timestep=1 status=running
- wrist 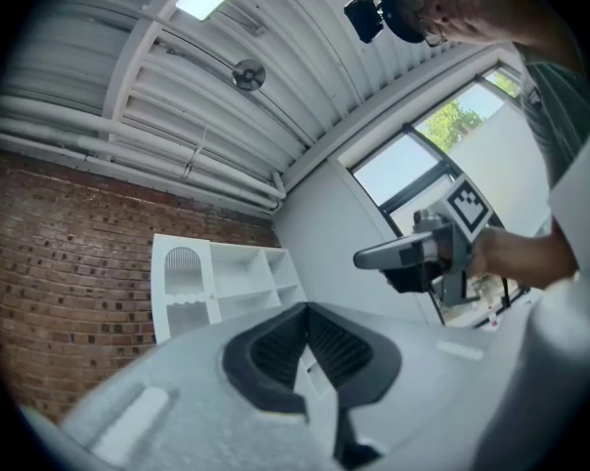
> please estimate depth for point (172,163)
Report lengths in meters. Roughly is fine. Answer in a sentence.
Point (172,163) is at a depth of 0.9 m.
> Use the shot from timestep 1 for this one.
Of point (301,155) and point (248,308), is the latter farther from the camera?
No.
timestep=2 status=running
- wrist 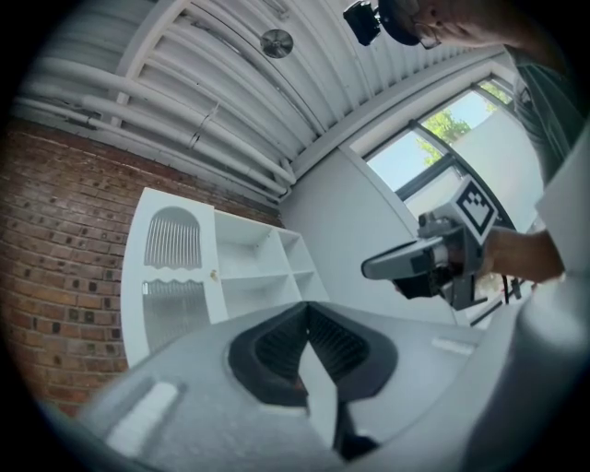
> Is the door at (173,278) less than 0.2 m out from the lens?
No.
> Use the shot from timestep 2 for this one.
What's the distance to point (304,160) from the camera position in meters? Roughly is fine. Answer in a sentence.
Point (304,160) sits 1.5 m from the camera.
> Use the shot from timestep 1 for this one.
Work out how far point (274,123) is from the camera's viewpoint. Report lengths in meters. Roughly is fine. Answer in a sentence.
Point (274,123) lies at roughly 1.2 m from the camera.
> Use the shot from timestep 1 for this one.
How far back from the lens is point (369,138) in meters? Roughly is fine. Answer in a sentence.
The depth of point (369,138) is 1.3 m.
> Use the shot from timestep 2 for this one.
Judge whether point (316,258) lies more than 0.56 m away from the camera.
Yes.
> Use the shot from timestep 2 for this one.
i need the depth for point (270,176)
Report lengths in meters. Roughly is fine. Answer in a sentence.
The camera is separated from point (270,176) by 1.6 m.
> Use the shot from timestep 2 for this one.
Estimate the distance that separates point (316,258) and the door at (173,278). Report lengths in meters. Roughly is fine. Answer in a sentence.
The distance of point (316,258) from the door at (173,278) is about 1.2 m.
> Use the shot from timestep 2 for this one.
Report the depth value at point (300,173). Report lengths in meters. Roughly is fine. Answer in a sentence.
The depth of point (300,173) is 1.5 m.
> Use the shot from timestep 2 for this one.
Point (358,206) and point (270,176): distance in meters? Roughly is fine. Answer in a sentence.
As the crow flies, point (358,206) to point (270,176) is 1.0 m.
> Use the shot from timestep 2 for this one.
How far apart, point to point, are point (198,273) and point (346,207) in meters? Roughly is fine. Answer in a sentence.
A string stretched from point (198,273) to point (346,207) would measure 1.2 m.
